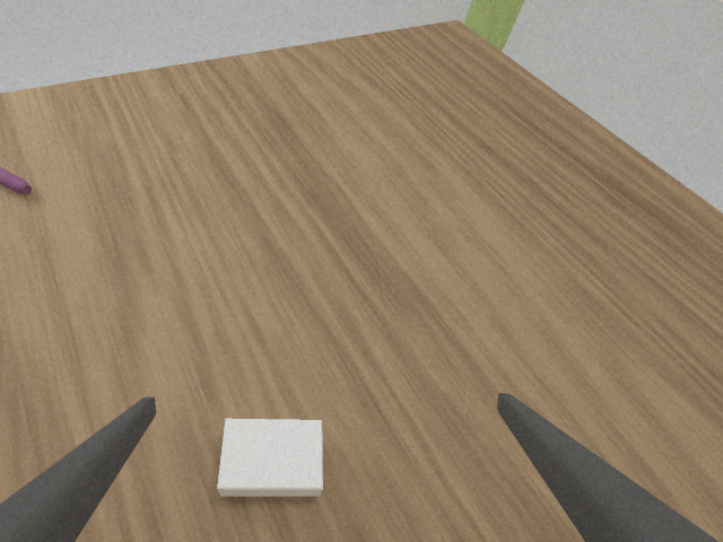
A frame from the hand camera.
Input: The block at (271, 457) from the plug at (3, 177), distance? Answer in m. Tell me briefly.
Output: About 0.294m apart.
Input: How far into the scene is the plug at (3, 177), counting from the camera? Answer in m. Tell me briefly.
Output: It's 0.303m away.
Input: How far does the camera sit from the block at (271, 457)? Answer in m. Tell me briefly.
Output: It's about 0.216m away.
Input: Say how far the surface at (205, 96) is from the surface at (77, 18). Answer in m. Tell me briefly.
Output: Around 2.237m, point to point.
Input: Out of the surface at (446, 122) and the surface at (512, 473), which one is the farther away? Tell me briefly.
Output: The surface at (446, 122) sits farther back.
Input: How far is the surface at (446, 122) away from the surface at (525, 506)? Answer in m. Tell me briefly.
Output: It's about 0.361m.
